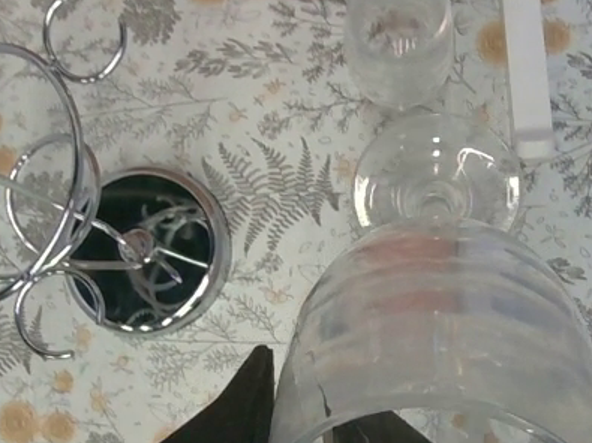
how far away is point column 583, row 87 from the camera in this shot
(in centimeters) ~52.9 centimeters
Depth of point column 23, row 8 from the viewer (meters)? ~0.635 meters
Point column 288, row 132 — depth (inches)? ~22.3 inches
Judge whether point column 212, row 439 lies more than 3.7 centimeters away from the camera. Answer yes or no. yes
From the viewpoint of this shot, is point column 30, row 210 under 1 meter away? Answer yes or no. yes
